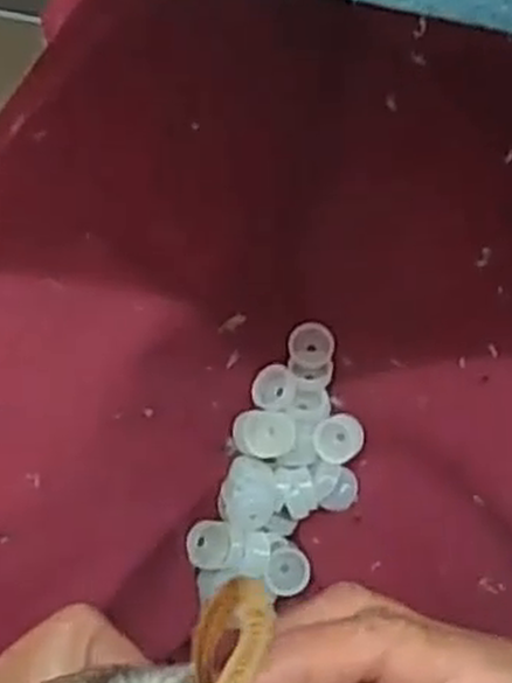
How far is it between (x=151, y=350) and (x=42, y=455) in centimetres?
4.6

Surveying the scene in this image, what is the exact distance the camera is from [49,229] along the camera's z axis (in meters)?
0.297

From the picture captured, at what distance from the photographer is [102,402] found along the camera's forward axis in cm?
29.3

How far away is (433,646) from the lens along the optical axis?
232 mm

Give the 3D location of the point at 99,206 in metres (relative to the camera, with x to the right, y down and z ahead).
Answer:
(-0.049, -0.043, 0.298)

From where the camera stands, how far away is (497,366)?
0.311m

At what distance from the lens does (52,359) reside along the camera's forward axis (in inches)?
11.52

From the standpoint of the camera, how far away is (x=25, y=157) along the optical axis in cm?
30.3

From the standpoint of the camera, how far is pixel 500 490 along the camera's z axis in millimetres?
308

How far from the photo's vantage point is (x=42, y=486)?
29.0 cm

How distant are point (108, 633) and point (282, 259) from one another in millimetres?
146

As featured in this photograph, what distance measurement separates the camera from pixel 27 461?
0.289 metres

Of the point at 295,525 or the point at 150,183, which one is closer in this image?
the point at 150,183

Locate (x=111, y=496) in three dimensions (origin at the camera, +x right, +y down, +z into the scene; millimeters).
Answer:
(-45, 49, 298)

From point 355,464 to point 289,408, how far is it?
3.2 cm

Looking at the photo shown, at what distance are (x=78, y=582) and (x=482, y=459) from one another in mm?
136

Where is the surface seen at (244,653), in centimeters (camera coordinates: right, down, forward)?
(-0.2, 7.4, 22.3)

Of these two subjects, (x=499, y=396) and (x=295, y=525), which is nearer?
(x=499, y=396)

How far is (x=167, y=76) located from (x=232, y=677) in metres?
0.184

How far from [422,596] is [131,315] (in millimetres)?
140
